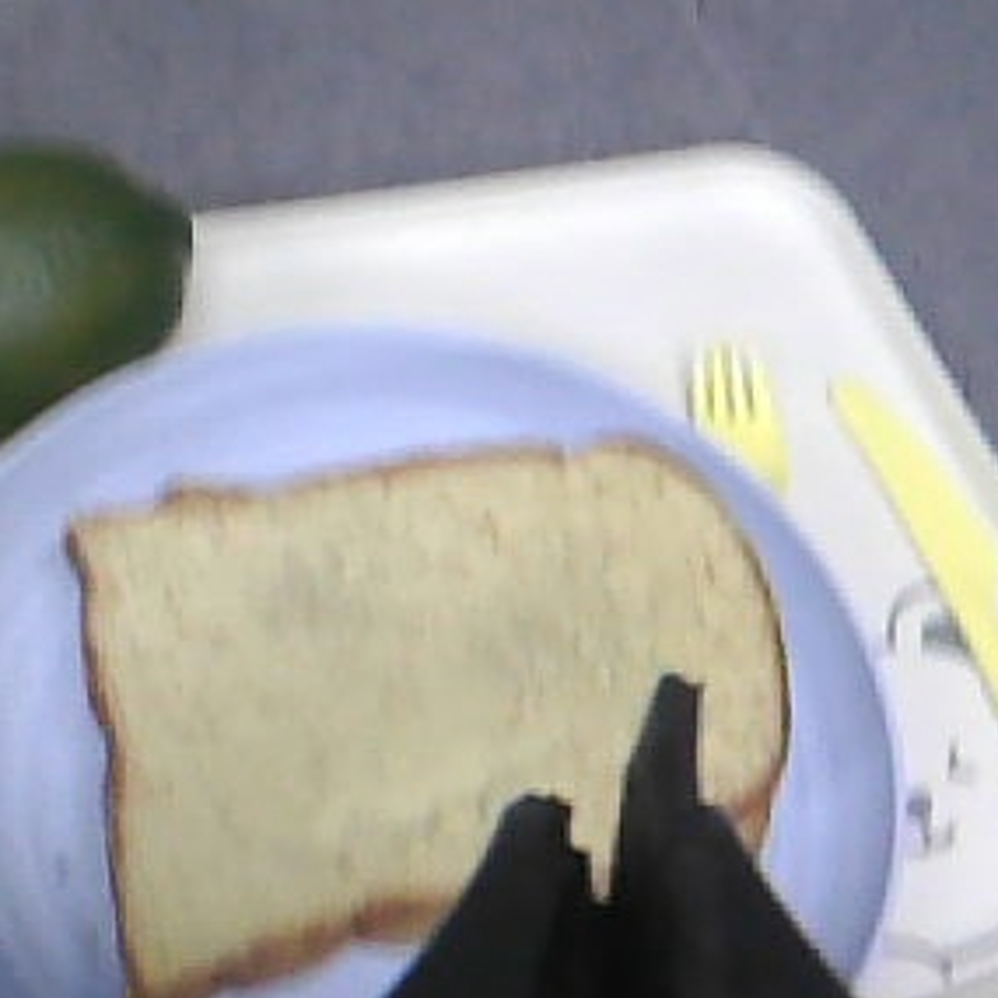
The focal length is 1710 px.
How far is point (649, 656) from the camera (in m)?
0.357
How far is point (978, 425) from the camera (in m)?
0.511
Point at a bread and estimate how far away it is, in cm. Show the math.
Location: (344, 663)
Endpoints: (111, 761), (781, 675)
Size in the image = √((781 − 111)² + (761 − 675)²) = 675 px
Physical size ≈ 13.6 cm
Depth = focal length × physical size ÷ size in the image = 1710 × 13.6 ÷ 675 = 34.5 cm
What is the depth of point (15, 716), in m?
0.384
